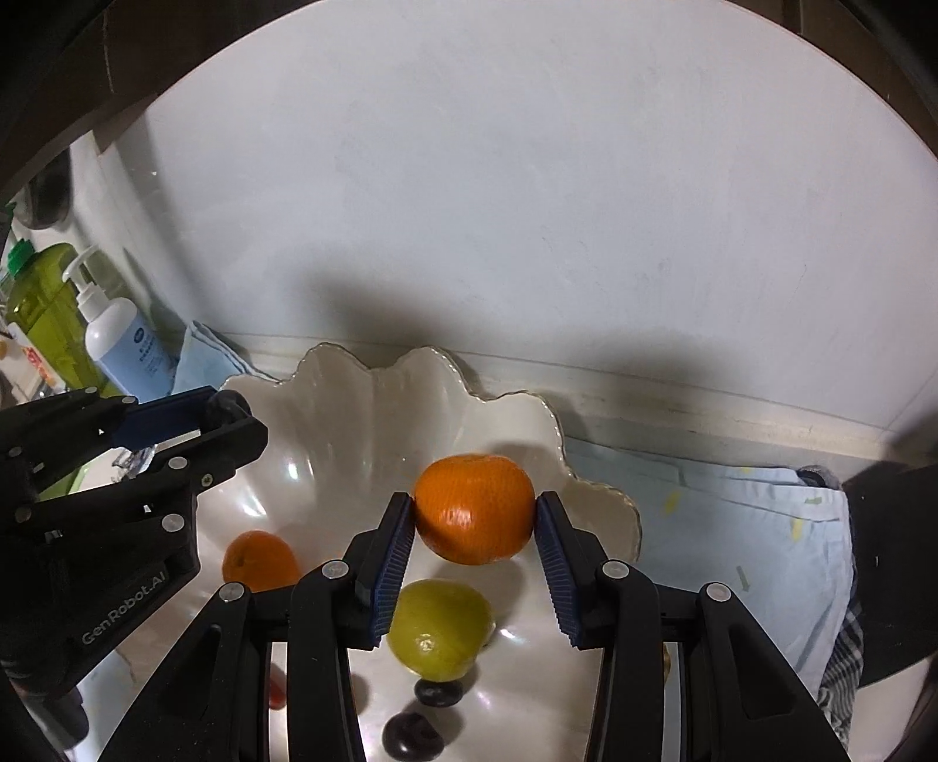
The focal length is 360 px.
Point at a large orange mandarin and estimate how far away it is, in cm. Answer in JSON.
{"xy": [473, 509], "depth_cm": 10.4}
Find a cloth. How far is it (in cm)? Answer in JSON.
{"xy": [760, 533], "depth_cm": 15.6}
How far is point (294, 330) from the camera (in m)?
0.212
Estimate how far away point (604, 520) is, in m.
0.132
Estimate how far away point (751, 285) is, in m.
0.115
